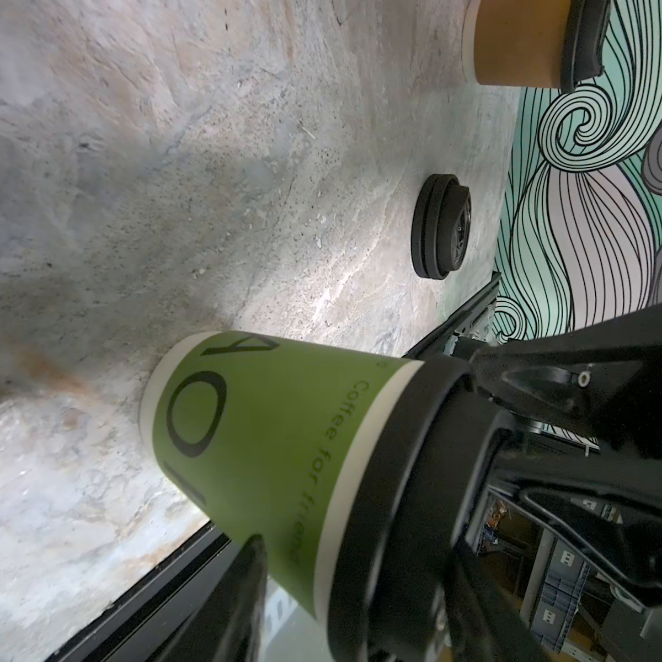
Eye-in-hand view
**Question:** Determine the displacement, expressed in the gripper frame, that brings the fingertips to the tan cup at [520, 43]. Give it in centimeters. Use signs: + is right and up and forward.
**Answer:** +15, +16, +32

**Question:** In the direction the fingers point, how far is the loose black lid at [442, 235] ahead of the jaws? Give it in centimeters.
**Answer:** 27

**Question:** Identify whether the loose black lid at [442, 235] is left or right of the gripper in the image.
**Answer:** right

